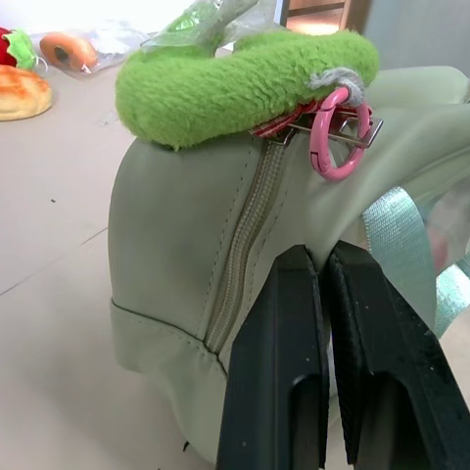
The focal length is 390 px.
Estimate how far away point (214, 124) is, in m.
0.106
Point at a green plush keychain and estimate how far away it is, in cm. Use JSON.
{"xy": [236, 82], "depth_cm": 10.0}
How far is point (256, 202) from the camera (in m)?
0.114
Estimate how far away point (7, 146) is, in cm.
36.9
